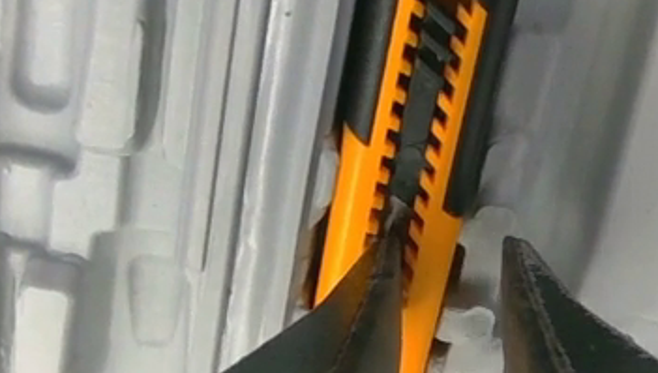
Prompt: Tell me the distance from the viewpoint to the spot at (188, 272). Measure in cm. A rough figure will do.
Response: That's 16 centimetres.

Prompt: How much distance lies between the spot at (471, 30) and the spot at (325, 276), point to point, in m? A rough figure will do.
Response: roughly 0.05 metres

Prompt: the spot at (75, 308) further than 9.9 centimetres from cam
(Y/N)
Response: Y

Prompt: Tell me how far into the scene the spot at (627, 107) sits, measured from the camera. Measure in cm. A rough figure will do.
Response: It's 15 centimetres away.

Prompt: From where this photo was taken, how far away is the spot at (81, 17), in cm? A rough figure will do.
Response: 15 centimetres, roughly.

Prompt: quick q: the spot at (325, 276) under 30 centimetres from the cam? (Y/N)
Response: Y

